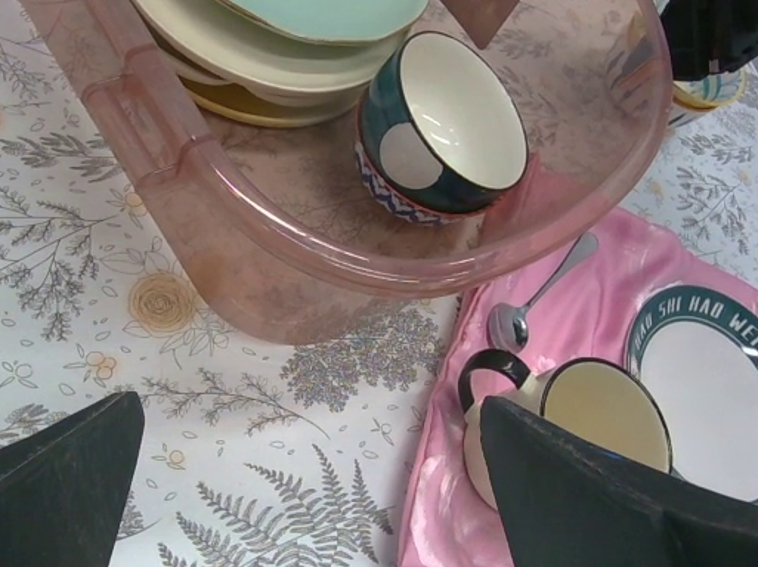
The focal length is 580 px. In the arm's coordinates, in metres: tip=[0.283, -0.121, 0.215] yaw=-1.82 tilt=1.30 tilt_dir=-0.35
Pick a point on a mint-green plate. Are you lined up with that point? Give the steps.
Mint-green plate: pixel (347, 12)
Spot straight below the gripper: (192, 501)
Offset right in the image ≈ 0.057 m
Offset up in the image ≈ 0.294 m
Image right, in the arm's axes = (cos(yaw), sin(yaw)) = (cos(-1.82), sin(-1.82)) = (-0.247, -0.969)
Image up, in the arm's axes = (-sin(yaw), cos(yaw)) = (0.969, -0.247)
Move = offset right × image right + offset up × image up = 0.057 × (-0.247, -0.969) + 0.294 × (0.969, -0.247) = (0.271, -0.128) m
New position = tip + move = (0.283, -0.121) + (0.271, -0.128) = (0.554, -0.249) m
Distance to move = √(0.271² + (-0.128)²) = 0.300 m
Lined up (within 0.02 m)? 0.300 ≥ 0.02, so no
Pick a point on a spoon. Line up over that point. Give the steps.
Spoon: pixel (509, 332)
Spot straight below the gripper: (192, 501)
Offset right in the image ≈ 0.202 m
Offset up in the image ≈ 0.121 m
Image right, in the arm's axes = (cos(yaw), sin(yaw)) = (cos(-1.82), sin(-1.82)) = (-0.247, -0.969)
Image up, in the arm's axes = (-sin(yaw), cos(yaw)) = (0.969, -0.247)
Move = offset right × image right + offset up × image up = 0.202 × (-0.247, -0.969) + 0.121 × (0.969, -0.247) = (0.067, -0.226) m
New position = tip + move = (0.283, -0.121) + (0.067, -0.226) = (0.350, -0.347) m
Distance to move = √(0.067² + (-0.226)²) = 0.236 m
Already lined up (within 0.02 m)? 0.236 ≥ 0.02, so no
